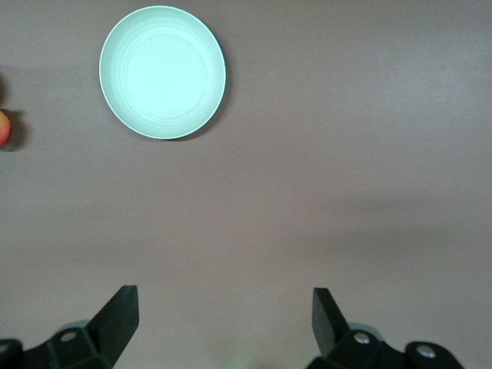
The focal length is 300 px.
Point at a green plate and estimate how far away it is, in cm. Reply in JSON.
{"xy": [163, 65], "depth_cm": 54.5}
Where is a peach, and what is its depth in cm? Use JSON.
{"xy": [5, 126], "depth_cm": 54.0}
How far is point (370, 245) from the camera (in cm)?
60.4
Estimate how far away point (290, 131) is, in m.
0.57
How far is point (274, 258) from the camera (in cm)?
61.4
